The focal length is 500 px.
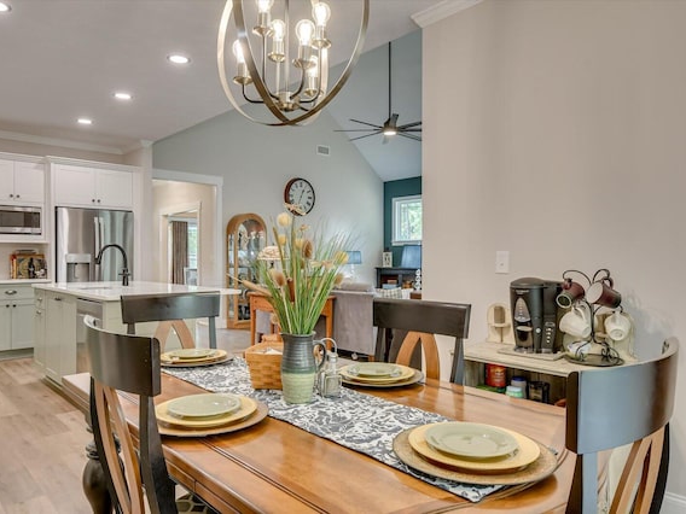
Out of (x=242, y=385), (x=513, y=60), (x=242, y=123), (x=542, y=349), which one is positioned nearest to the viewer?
(x=242, y=385)

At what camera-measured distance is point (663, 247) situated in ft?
7.12

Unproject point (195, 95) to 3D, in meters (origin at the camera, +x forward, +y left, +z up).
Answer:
(4.67, 1.37, 1.50)

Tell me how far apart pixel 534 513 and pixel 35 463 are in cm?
291

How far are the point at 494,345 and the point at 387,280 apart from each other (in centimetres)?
779

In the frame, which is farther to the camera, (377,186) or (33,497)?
(377,186)

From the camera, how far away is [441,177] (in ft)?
9.94

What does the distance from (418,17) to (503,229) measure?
143 centimetres

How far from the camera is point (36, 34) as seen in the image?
3.33 metres

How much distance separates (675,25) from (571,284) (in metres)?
1.18

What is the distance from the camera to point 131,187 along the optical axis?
252 inches

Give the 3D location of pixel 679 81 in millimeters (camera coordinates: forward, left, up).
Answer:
(2128, -1419, 741)

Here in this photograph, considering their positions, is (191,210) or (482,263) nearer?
(482,263)

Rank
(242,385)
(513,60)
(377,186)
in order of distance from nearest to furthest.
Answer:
(242,385) < (513,60) < (377,186)

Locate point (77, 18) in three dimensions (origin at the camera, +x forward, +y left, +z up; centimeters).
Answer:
(312, 165, 148)

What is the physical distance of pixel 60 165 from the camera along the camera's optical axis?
585 centimetres

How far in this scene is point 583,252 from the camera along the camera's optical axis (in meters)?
2.41

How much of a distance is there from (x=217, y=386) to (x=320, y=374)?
37 centimetres

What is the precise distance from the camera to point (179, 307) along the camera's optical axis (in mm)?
2258

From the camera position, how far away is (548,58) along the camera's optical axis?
8.38ft

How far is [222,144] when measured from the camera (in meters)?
7.92

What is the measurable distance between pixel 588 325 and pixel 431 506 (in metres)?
1.54

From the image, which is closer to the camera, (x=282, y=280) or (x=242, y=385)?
(x=282, y=280)
